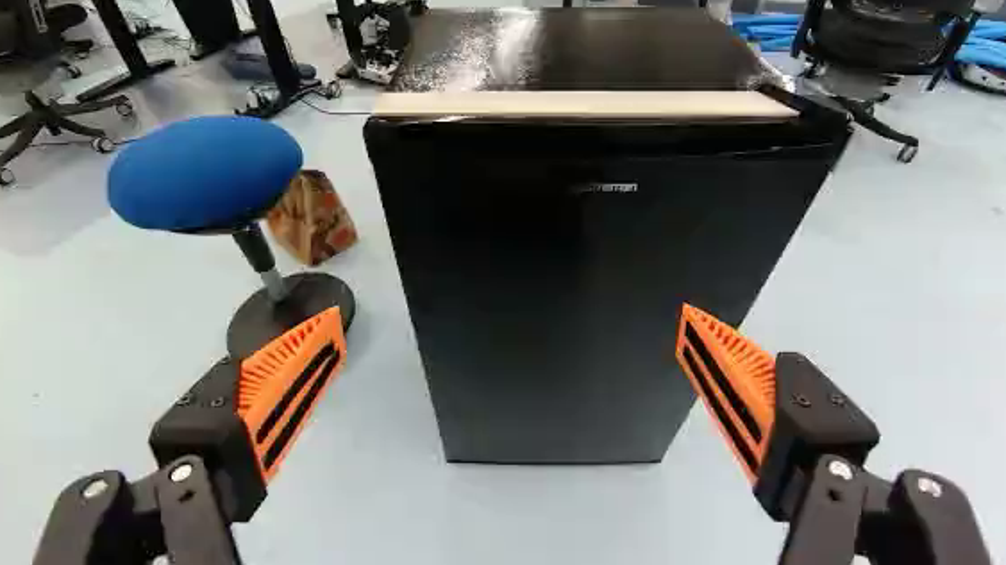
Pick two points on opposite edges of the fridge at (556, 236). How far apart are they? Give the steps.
Real span ≈ 45.0 cm
Edges: (390, 236), (792, 236)
Span in the image = 792 − 390 = 402 px
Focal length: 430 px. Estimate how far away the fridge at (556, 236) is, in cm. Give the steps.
Depth = focal length × real span ÷ span in the image = 430 × 45.0 ÷ 402 = 48.1 cm
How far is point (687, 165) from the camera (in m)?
0.415
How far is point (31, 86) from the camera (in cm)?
170.1
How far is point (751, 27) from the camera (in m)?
2.730
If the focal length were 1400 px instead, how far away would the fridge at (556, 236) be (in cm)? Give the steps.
Depth = focal length × real span ÷ span in the image = 1400 × 45.0 ÷ 402 = 156.7 cm
